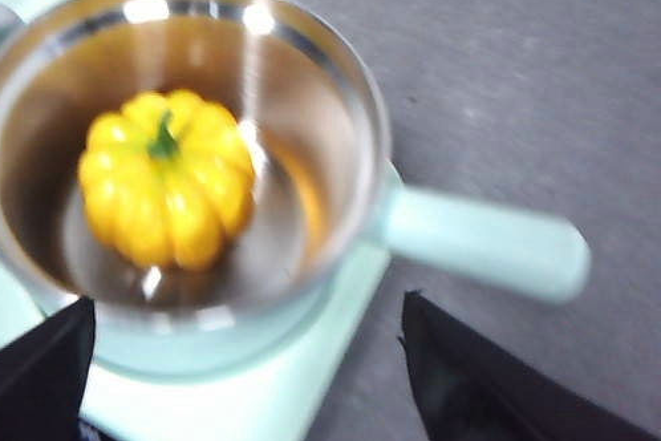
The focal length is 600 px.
Q1. Reading the image from its top edge downward, does the steamer near (x=197, y=338) come after the yellow pumpkin near (x=166, y=176)?
A1. Yes.

Q2. Looking from the bottom of the picture upward, is the yellow pumpkin near (x=166, y=176) seen later than the steamer near (x=197, y=338)?
A2. Yes.

